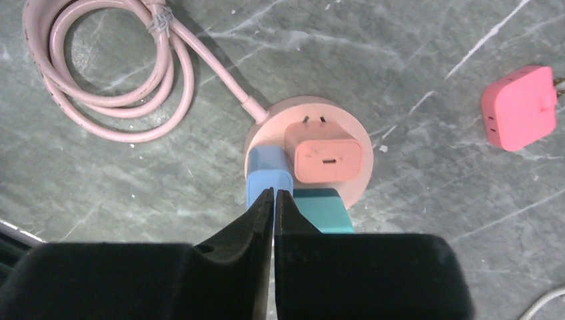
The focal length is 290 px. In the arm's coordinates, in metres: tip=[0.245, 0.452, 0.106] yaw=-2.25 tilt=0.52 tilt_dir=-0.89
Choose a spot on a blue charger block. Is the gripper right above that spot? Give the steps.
Blue charger block: at (269, 175)
Going straight down, the gripper lands at: (273, 174)
Offset right in the picture ≈ -0.002 m
Offset up in the picture ≈ 0.000 m
Picture right, in the arm's axes = (cos(yaw), sin(yaw)) = (cos(-2.25), sin(-2.25)) = (-0.628, -0.778)
Picture up, in the arm's axes = (-sin(yaw), cos(yaw)) = (0.778, -0.628)
Move = offset right × picture right + offset up × picture up = -0.002 × (-0.628, -0.778) + 0.000 × (0.778, -0.628) = (0.001, 0.002) m
Target = tip + move = (0.245, 0.452) + (0.001, 0.002) = (0.246, 0.454) m
Length of the move = √(0.001² + 0.002²) = 0.002 m
Lined up (within 0.02 m)? 0.002 < 0.02, so yes
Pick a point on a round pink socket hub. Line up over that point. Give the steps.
Round pink socket hub: at (297, 108)
Going straight down, the gripper lands at: (273, 174)
Offset right in the picture ≈ 0.021 m
Offset up in the picture ≈ 0.031 m
Picture right, in the arm's axes = (cos(yaw), sin(yaw)) = (cos(-2.25), sin(-2.25)) = (-0.628, -0.778)
Picture up, in the arm's axes = (-sin(yaw), cos(yaw)) = (0.778, -0.628)
Move = offset right × picture right + offset up × picture up = 0.021 × (-0.628, -0.778) + 0.031 × (0.778, -0.628) = (0.011, -0.036) m
Target = tip + move = (0.245, 0.452) + (0.011, -0.036) = (0.256, 0.416) m
Length of the move = √(0.011² + (-0.036)²) = 0.038 m
Lined up before moving (within 0.02 m)? 0.038 ≥ 0.02, so no
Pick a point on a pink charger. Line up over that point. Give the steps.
Pink charger: at (518, 101)
Going straight down, the gripper lands at: (273, 174)
Offset right in the picture ≈ 0.212 m
Offset up in the picture ≈ 0.029 m
Picture right, in the arm's axes = (cos(yaw), sin(yaw)) = (cos(-2.25), sin(-2.25)) = (-0.628, -0.778)
Picture up, in the arm's axes = (-sin(yaw), cos(yaw)) = (0.778, -0.628)
Move = offset right × picture right + offset up × picture up = 0.212 × (-0.628, -0.778) + 0.029 × (0.778, -0.628) = (-0.111, -0.183) m
Target = tip + move = (0.245, 0.452) + (-0.111, -0.183) = (0.134, 0.269) m
Length of the move = √((-0.111)² + (-0.183)²) = 0.214 m
Lined up before moving (within 0.02 m)? 0.214 ≥ 0.02, so no
